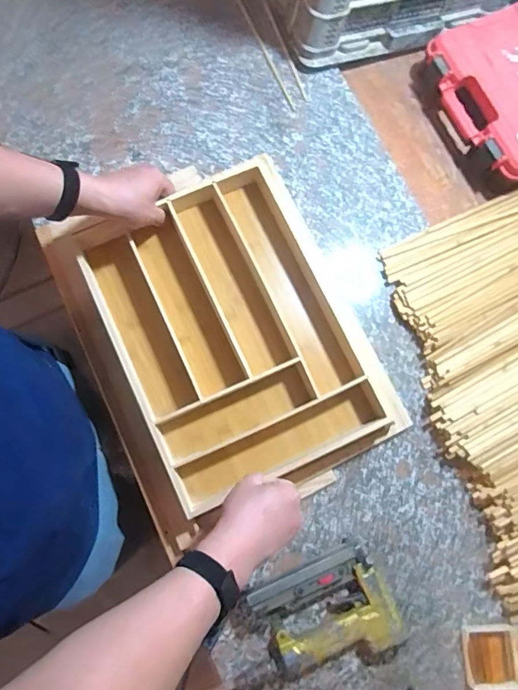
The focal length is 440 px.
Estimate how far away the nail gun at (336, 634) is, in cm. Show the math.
Edges: (267, 649), (390, 590)
Real span ≈ 18.7 cm
Span in the image = √((390 − 267)² + (649 − 590)²) = 136 px
Distance from the camera = focal length × real span / span in the image = 440 × 18.7 / 136 = 60.5 cm
